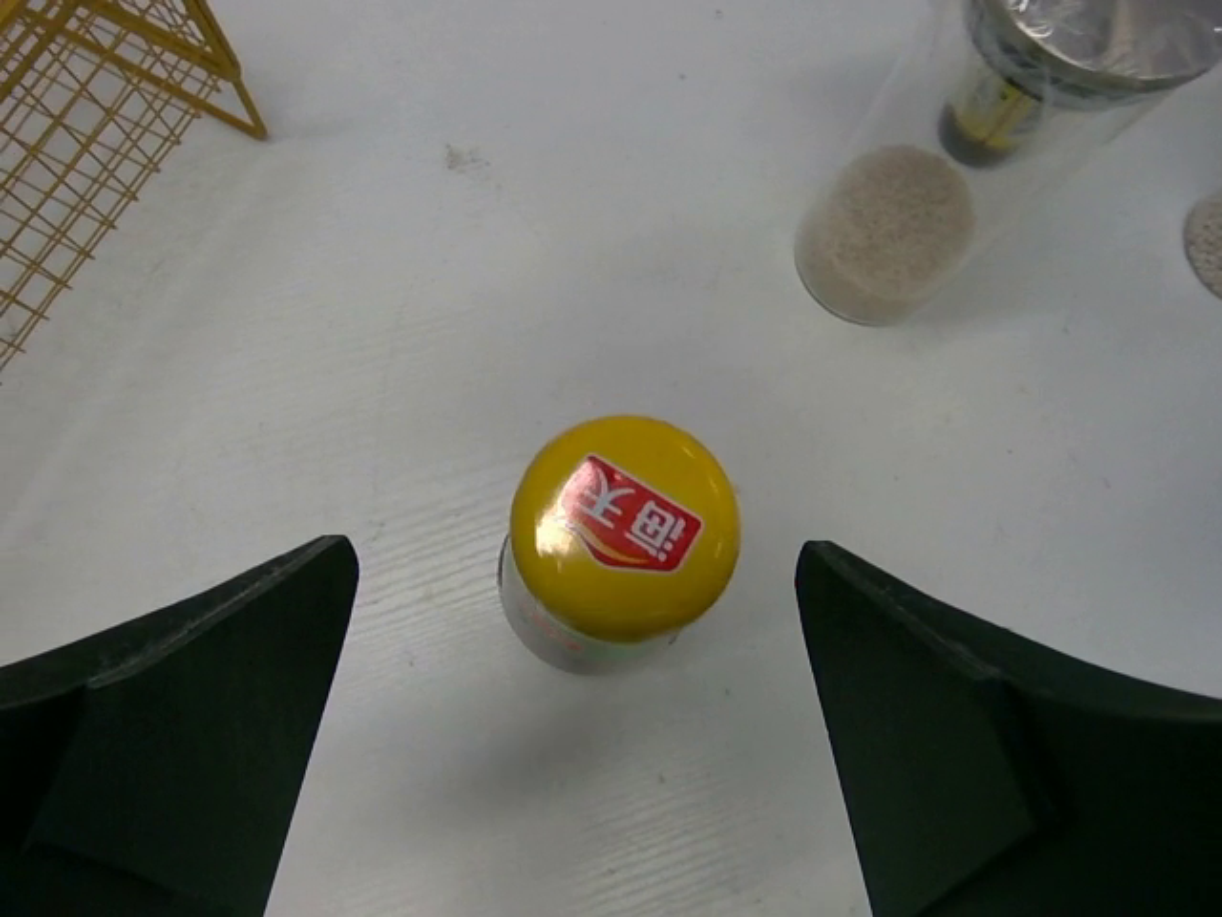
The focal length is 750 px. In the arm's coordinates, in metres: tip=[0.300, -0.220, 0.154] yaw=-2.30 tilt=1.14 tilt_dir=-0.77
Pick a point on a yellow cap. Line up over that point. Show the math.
Yellow cap: pixel (623, 526)
Where the gripper would land: (575, 555)
Error right in the picture ~ 0.004 m
Error up in the picture ~ -0.003 m
Picture right, in the arm's axes = (cos(yaw), sin(yaw)) = (cos(-2.30), sin(-2.30)) = (-0.666, -0.746)
Picture up, in the arm's axes = (-sin(yaw), cos(yaw)) = (0.746, -0.666)
Move = error right * picture right + error up * picture up = 0.004 * (-0.666, -0.746) + (-0.003) * (0.746, -0.666) = (-0.005, -0.001) m
Goal = tip + move = (0.300, -0.220) + (-0.005, -0.001) = (0.295, -0.221) m
Length of the move = sqrt((-0.005)**2 + (-0.001)**2) = 0.005 m
Lined up before the move (within 0.02 m)? 0.005 < 0.02, so yes
